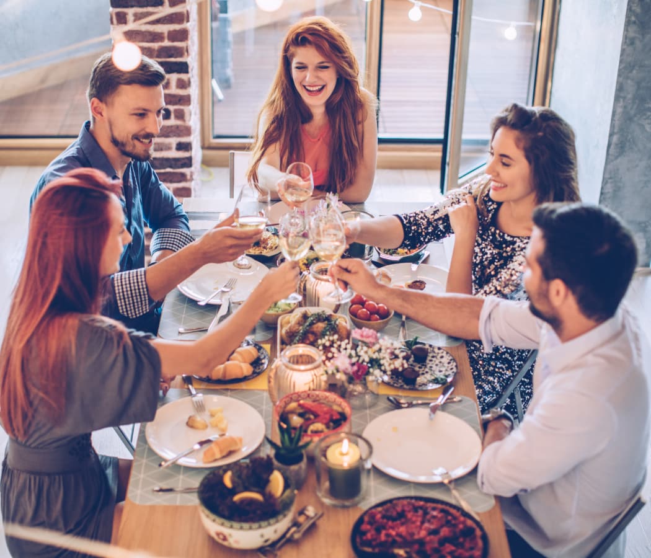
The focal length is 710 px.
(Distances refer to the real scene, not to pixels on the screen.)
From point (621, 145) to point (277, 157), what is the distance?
2.07 metres

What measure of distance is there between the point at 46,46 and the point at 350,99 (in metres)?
3.38

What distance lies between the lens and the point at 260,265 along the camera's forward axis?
89.6 inches

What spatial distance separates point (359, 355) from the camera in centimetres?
168

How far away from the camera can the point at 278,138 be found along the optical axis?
2.86m

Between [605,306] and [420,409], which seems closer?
[605,306]

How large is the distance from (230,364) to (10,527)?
0.57 metres

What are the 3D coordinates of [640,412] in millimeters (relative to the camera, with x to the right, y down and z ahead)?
(582, 247, 1309)

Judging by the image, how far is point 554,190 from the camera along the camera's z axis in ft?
6.26

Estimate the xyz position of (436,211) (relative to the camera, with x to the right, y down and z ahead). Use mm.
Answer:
(357, -218, 2268)

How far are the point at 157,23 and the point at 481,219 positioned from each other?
95.3 inches

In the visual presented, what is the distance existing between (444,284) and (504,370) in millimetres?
319

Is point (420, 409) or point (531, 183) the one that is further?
point (531, 183)

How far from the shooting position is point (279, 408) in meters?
1.41

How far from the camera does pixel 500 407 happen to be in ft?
6.76

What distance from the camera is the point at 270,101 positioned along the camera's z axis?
2.91 meters

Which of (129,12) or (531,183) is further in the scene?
(129,12)

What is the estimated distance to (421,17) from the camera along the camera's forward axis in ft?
18.0

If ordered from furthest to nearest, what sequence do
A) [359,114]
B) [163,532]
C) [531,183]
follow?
[359,114]
[531,183]
[163,532]

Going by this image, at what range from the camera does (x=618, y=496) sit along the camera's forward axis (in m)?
1.37

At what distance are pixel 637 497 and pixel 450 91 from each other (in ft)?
10.7

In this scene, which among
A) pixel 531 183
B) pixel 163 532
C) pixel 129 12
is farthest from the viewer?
pixel 129 12

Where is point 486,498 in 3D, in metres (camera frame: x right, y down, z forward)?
(0.30, 0.41, 1.32)
